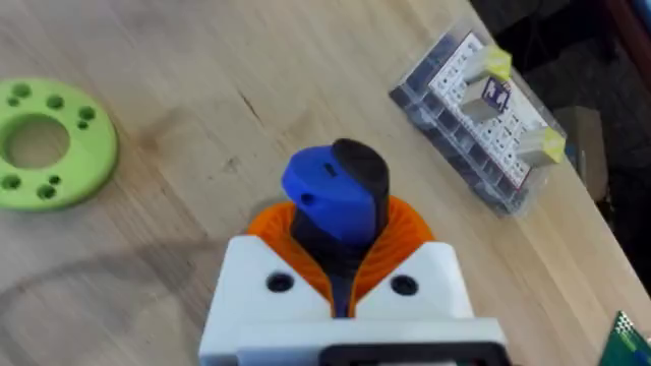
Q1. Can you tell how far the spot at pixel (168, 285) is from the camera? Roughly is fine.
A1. Somewhere near 27 centimetres.

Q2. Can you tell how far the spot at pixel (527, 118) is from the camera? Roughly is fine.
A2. Somewhere near 41 centimetres.

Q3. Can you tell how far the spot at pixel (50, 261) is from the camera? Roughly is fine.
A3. Somewhere near 24 centimetres.

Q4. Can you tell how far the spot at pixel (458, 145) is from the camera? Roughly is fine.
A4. Somewhere near 37 centimetres.

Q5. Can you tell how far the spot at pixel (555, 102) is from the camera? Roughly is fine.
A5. Somewhere near 198 centimetres.

